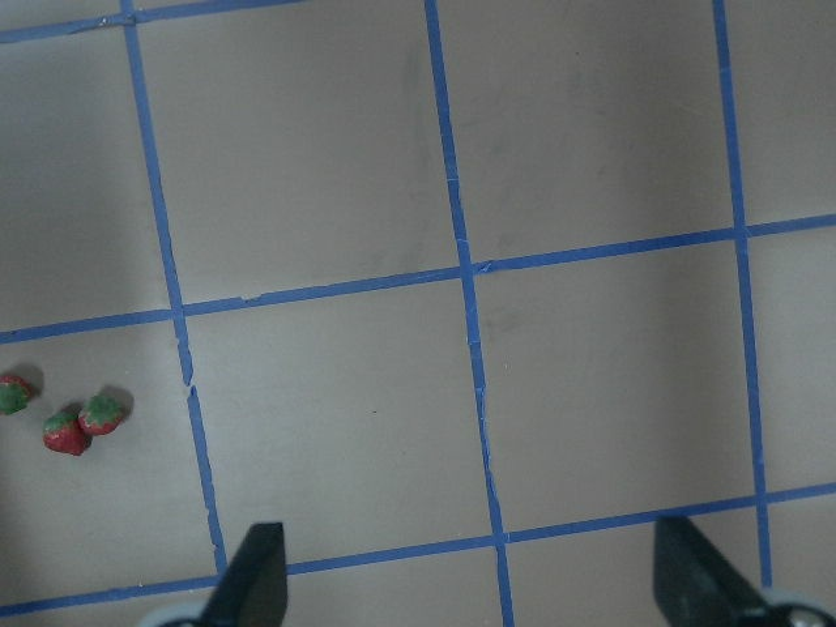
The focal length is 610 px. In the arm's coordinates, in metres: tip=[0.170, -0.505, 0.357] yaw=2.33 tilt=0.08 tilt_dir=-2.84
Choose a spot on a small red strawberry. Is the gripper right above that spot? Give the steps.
Small red strawberry: at (65, 436)
Where the gripper would land: (424, 370)
Offset right in the picture ≈ -0.291 m
Offset up in the picture ≈ -0.044 m
Picture right, in the arm's axes = (cos(yaw), sin(yaw)) = (cos(2.33), sin(2.33)) = (-0.688, 0.725)
Picture up, in the arm's axes = (-sin(yaw), cos(yaw)) = (-0.725, -0.688)
Move = offset right × picture right + offset up × picture up = -0.291 × (-0.688, 0.725) + (-0.044) × (-0.725, -0.688) = (0.232, -0.181) m
Target = tip + move = (0.170, -0.505) + (0.232, -0.181) = (0.402, -0.686) m
Distance to move = √(0.232² + (-0.181)²) = 0.294 m
Lined up (within 0.02 m)? 0.294 ≥ 0.02, so no
